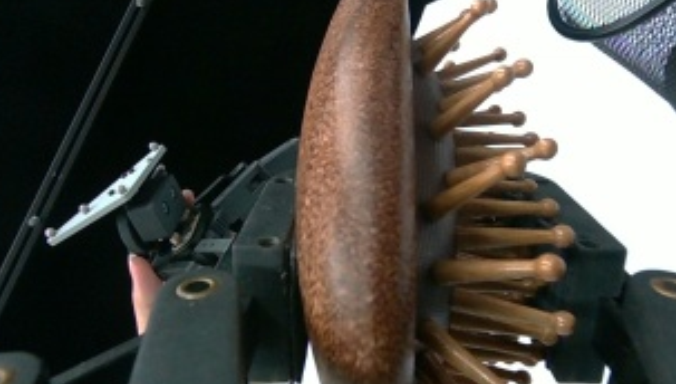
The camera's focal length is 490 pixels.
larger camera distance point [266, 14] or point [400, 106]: point [266, 14]
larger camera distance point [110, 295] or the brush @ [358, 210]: point [110, 295]
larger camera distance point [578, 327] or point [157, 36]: point [157, 36]
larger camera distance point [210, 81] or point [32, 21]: point [210, 81]
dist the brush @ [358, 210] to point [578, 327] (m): 0.05
